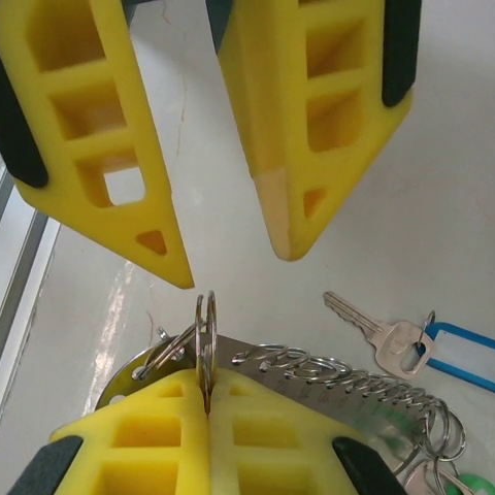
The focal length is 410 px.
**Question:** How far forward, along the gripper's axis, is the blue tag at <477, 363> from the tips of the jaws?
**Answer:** 7.1 cm

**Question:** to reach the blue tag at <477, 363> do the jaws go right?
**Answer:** yep

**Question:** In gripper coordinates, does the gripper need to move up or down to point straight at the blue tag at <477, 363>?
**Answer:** down

